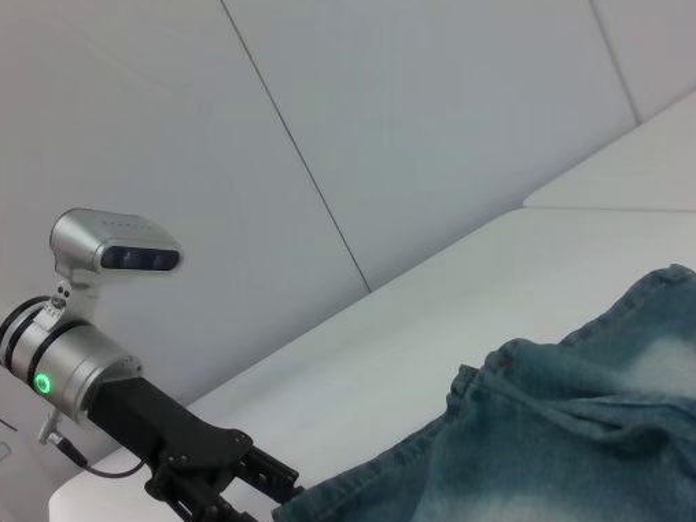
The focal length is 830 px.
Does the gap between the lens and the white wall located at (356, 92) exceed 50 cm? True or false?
True
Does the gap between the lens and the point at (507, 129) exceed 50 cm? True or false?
True
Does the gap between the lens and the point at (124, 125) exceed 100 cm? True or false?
False
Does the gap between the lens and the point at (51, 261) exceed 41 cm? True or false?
True
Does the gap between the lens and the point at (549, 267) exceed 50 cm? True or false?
True
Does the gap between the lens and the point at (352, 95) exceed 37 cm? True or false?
True
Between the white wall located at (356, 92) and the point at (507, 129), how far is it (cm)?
19.2
